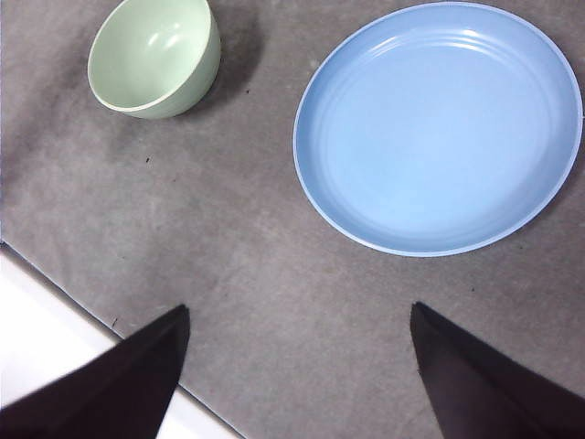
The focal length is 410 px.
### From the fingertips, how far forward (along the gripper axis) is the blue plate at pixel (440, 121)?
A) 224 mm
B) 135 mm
A) 224 mm

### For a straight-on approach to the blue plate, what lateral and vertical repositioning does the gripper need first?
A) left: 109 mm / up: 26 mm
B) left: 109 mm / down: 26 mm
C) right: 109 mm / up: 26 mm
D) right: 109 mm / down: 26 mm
C) right: 109 mm / up: 26 mm

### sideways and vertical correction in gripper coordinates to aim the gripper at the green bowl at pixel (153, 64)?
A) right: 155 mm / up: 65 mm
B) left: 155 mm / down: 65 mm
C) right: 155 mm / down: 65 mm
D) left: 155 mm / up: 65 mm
D) left: 155 mm / up: 65 mm

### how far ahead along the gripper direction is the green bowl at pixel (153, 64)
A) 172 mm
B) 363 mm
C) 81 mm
B) 363 mm

